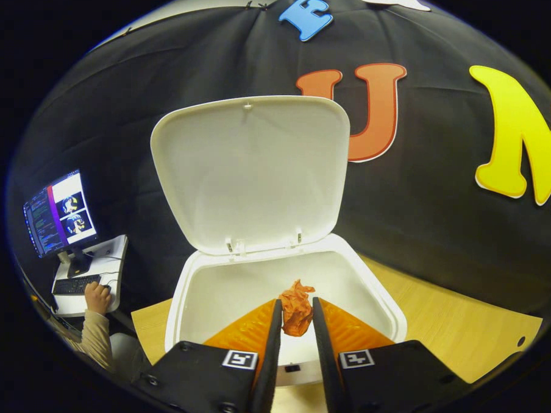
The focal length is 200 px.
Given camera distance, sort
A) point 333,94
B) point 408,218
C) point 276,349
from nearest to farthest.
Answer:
point 276,349 < point 408,218 < point 333,94

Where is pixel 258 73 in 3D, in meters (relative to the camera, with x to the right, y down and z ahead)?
(-0.086, -0.587, 0.590)

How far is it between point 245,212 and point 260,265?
0.095 metres

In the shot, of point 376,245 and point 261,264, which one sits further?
point 376,245

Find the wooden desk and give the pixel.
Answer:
[456, 338]

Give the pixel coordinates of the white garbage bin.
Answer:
[284,290]

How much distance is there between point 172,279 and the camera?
94.0cm

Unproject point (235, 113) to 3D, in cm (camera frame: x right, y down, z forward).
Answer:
(-3.9, -9.7, 16.0)

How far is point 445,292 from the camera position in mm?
343

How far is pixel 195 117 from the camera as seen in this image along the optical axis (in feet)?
0.504

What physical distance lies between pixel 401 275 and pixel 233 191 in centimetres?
54.4

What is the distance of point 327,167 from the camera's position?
0.686 feet

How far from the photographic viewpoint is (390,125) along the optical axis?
35.0 cm

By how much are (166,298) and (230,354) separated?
3.965ft

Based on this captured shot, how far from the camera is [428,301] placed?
1.122 feet

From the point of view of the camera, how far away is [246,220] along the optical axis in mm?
237

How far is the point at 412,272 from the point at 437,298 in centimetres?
12.7

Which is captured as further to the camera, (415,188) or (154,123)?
(154,123)

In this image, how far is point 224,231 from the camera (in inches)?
9.48
